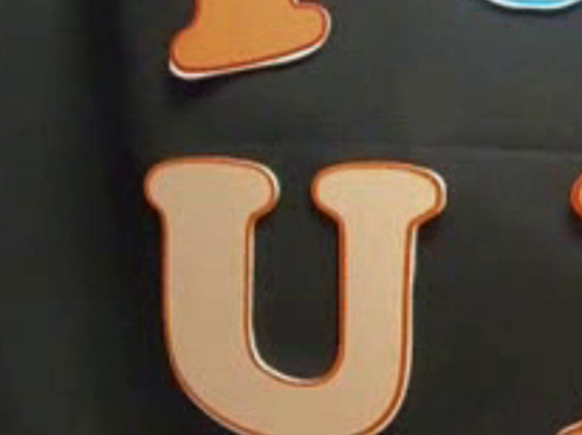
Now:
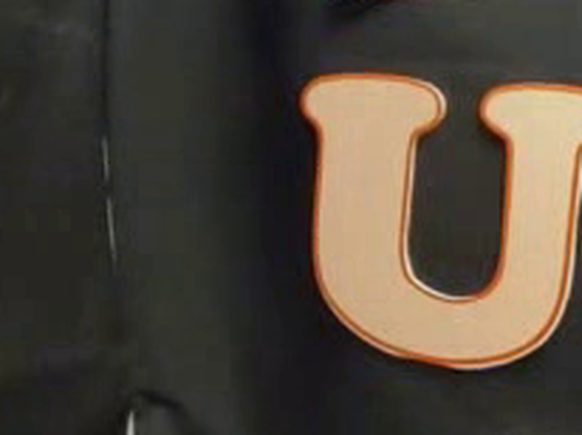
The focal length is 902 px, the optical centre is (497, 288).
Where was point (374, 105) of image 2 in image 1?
[211, 190]
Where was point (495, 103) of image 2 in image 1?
[326, 184]
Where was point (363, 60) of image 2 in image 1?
[200, 143]
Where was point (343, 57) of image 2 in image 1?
[182, 140]
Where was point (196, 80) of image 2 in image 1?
[48, 163]
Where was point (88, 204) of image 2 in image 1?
out of view
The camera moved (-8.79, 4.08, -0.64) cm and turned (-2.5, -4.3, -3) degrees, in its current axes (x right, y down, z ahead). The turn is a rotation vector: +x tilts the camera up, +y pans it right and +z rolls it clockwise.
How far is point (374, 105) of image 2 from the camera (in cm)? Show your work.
Match in image 1: (211, 190)
Lens distortion: too large to triangulate
Depth by eye: about 86.4 cm
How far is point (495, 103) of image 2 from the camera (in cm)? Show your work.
Match in image 1: (326, 184)
Lens distortion: too large to triangulate
Depth by eye: about 82.5 cm
